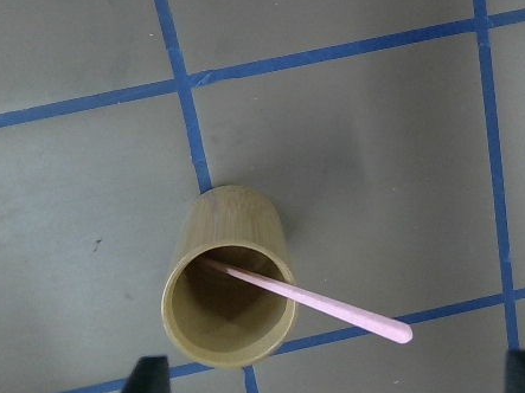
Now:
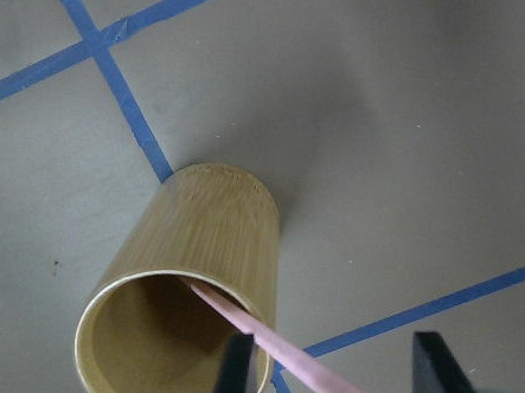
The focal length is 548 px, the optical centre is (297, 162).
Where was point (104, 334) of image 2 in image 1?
[175, 287]
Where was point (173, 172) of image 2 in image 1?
[213, 187]
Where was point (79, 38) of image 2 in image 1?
[172, 77]
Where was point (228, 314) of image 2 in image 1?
[268, 284]
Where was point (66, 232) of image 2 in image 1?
[115, 218]
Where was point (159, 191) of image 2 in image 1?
[202, 198]
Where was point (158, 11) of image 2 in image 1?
[234, 71]
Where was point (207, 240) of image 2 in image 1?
[262, 233]
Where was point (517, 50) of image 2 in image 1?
[467, 150]
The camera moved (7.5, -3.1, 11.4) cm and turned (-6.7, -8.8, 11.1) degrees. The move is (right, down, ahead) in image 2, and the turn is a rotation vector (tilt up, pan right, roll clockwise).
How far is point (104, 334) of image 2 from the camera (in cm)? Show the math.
Same point in image 1: (175, 287)
Lens distortion: small
Corrected for the turn = (175, 287) rotated by (6.7, 8.8, -11.1) degrees = (281, 232)
Disparity in x = 281 − 104 = 177 px
Pixels from centre = 281 − 297 = -16 px
Depth = (focal length × move right − pixels from centre × move ahead) ÷ disparity = (548 × 7.5 − (-16) × 11.4) ÷ 177 = (4110 − (-182.4)) ÷ 177 = 4292.4 ÷ 177 = 24.3 cm
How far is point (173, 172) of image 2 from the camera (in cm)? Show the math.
Same point in image 1: (213, 187)
Lens distortion: small
Corrected for the turn = (213, 187) rotated by (6.7, 8.8, -11.1) degrees = (298, 131)
Disparity in x = 298 − 173 = 125 px
Pixels from centre = 298 − 297 = 1 px
Depth = (focal length × move right − pixels from centre × move ahead) ÷ disparity = (548 × 7.5 − 1 × 11.4) ÷ 125 = (4110 − 11.4) ÷ 125 = 4098.6 ÷ 125 = 32.8 cm
